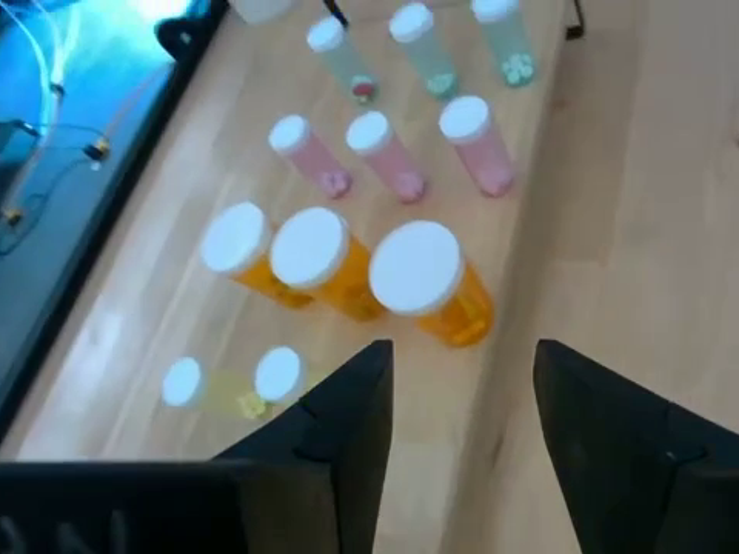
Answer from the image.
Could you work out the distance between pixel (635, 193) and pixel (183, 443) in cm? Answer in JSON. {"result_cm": 37.3}
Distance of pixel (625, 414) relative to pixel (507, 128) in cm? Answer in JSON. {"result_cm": 28.1}
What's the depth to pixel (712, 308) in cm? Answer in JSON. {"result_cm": 25.3}
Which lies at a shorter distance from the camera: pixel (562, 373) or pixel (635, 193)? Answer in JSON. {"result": "pixel (562, 373)"}
